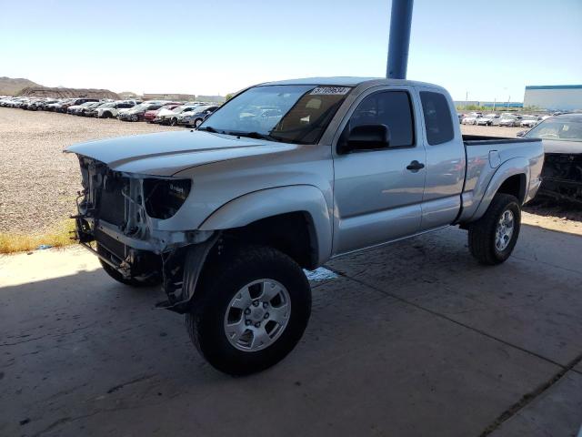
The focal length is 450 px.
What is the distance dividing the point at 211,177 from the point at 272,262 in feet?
2.26

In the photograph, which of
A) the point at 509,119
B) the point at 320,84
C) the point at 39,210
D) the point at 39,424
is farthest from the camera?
the point at 509,119

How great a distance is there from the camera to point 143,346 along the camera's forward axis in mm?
3361

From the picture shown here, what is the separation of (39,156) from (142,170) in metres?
12.4

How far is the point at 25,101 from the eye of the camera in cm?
5406

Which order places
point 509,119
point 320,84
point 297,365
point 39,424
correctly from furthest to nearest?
point 509,119 → point 320,84 → point 297,365 → point 39,424

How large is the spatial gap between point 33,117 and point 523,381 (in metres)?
40.1

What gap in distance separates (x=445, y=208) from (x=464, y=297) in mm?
879

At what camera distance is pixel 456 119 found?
4.49m

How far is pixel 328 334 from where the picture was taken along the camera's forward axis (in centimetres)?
360

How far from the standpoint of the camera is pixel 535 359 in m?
3.29

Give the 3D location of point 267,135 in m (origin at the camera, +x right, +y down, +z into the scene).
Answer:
(-0.18, -0.66, 3.57)

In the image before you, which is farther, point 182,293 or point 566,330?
point 566,330

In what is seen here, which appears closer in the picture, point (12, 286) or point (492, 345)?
point (492, 345)

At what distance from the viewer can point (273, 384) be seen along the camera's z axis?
296 cm

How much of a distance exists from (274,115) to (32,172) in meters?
8.70

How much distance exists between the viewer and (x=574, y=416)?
8.78ft

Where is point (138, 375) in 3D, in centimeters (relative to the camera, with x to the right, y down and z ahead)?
(-102, 105, 301)

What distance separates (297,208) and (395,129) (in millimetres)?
1423

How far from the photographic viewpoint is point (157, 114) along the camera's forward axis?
105 feet

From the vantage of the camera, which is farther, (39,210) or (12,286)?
(39,210)

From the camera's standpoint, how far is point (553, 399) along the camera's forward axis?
283 centimetres

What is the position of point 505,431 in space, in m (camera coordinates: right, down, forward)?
(1.21, 1.20, 2.54)
